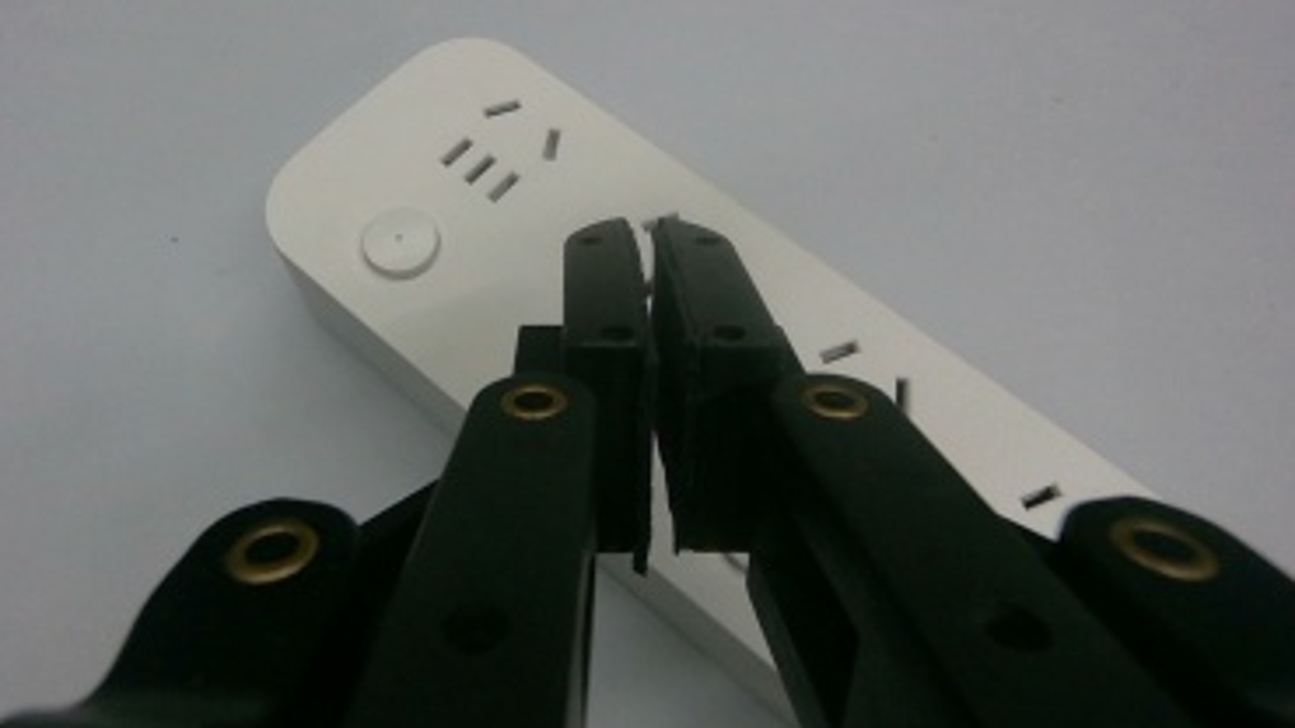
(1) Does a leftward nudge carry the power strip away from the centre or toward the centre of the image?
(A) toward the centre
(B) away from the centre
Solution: (B) away from the centre
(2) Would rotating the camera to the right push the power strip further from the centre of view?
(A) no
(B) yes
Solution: (B) yes
